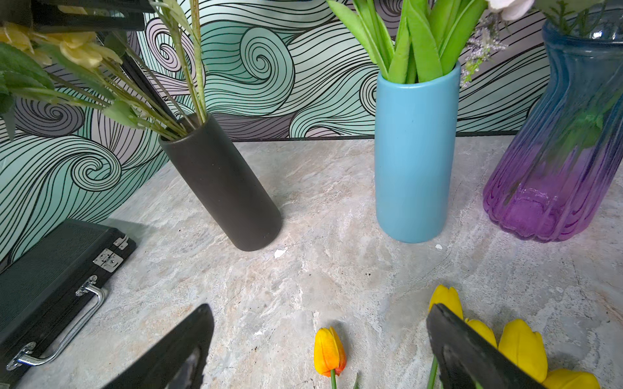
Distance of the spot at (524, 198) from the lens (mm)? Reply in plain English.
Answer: The distance from the camera to the spot at (524, 198) is 267 millimetres.
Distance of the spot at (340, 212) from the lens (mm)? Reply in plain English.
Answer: The distance from the camera to the spot at (340, 212) is 406 millimetres.
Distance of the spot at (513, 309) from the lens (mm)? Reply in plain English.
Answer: The distance from the camera to the spot at (513, 309) is 248 millimetres.
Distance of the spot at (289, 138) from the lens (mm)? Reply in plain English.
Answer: The distance from the camera to the spot at (289, 138) is 671 millimetres.
